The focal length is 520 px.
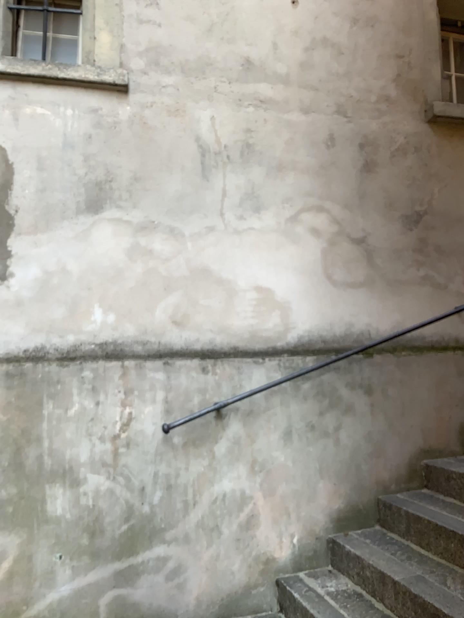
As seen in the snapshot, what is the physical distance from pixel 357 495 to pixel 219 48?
8.96 ft

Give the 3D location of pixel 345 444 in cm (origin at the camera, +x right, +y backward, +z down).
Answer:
(62, -288, 76)

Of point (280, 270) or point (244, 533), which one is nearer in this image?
point (244, 533)

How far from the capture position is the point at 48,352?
2631 mm

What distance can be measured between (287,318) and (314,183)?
35.1 inches

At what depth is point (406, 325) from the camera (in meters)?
3.15

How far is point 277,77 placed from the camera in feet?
10.7

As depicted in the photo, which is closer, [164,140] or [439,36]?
[164,140]

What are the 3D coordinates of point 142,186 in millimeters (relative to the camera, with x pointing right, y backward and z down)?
(-514, -2963, -691)

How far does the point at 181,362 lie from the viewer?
109 inches

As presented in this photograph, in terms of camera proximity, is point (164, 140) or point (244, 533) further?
point (164, 140)

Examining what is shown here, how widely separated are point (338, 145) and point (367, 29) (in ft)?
2.71

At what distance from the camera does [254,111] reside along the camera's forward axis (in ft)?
10.5

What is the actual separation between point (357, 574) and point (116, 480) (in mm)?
1239

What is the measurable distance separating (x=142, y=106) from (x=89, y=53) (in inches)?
19.2

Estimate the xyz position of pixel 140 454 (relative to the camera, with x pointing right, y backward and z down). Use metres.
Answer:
(-0.47, -2.62, 0.74)

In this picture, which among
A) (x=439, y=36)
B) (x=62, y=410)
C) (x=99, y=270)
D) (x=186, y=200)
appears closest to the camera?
(x=62, y=410)

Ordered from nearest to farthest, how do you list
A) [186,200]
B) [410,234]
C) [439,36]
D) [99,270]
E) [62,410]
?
[62,410], [99,270], [186,200], [410,234], [439,36]

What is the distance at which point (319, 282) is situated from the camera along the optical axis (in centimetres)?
312

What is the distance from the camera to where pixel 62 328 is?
2686mm

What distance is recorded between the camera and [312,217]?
3195mm

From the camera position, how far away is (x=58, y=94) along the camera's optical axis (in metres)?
2.90

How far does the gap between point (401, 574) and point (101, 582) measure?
1.36 meters
